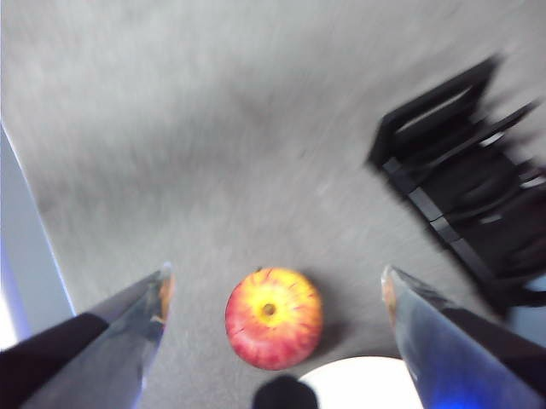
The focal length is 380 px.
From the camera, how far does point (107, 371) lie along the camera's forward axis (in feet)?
0.296

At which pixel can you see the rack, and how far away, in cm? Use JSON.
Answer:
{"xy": [461, 197], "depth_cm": 32.9}

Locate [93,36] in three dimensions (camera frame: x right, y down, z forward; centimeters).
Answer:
(-21.7, -19.6, 45.1)

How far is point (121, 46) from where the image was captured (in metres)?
0.442

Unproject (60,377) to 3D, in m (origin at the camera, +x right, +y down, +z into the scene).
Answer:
(-0.042, 0.033, 0.073)

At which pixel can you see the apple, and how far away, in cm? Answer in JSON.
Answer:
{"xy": [273, 317], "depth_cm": 25.4}

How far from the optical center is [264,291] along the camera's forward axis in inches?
10.32

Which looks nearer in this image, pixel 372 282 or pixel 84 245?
pixel 372 282

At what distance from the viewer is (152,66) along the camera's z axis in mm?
428

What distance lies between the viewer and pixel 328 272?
12.93 inches

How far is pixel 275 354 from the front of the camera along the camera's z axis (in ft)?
0.818

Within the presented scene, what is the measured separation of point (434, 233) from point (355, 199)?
7.3 centimetres

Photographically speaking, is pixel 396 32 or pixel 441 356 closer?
pixel 441 356

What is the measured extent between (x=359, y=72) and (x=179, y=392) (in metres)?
0.348

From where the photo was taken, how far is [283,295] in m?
0.260

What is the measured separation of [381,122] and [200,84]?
0.208 metres

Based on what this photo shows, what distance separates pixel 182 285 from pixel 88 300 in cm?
8.1

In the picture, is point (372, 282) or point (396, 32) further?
point (396, 32)

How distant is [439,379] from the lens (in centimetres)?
9.8
